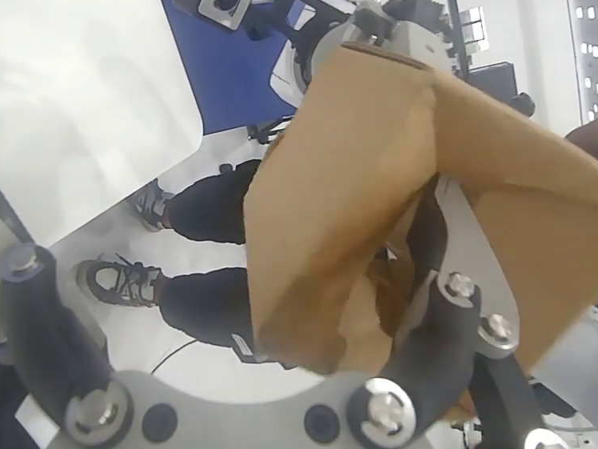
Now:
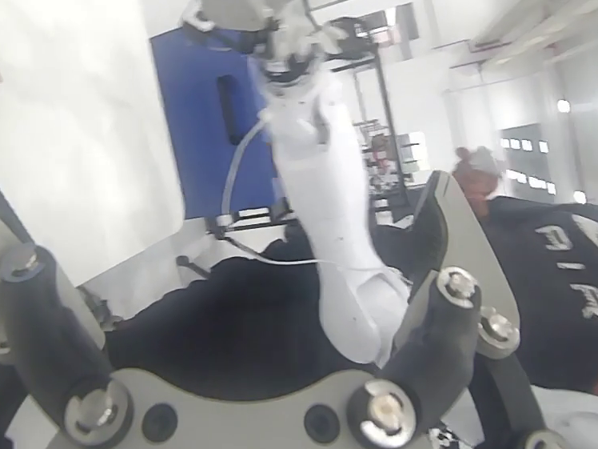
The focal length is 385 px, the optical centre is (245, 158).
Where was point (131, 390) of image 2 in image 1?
on the gripper
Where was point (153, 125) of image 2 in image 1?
[150, 28]
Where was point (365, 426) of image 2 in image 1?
on the gripper
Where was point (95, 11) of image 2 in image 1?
out of view
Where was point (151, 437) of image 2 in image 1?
on the gripper
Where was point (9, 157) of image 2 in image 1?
out of view
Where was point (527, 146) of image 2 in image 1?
out of view
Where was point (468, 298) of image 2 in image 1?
on the gripper
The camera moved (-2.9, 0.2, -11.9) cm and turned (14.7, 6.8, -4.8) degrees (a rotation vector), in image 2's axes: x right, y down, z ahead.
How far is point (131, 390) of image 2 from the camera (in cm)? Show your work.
In image 1: it moves with the camera, so can't triangulate
Estimated depth ≈ 6.1 cm
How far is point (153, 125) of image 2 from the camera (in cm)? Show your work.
In image 1: (150, 28)
Lens distortion: small
Corrected for the turn = (150, 28) rotated by (-14.7, -6.8, 4.8) degrees = (113, 120)
Parallax in x = 113 - 153 = -40 px
Pixels from centre = 113 - 245 = -132 px
Depth = (focal length · move right - pixels from centre · move ahead) / parallax = (385 · (-2.9) - (-132) · (-11.9)) / (-40) = (-1116.5 - 1570.8) / (-40) = -2687.3 / (-40) = 67.2 cm
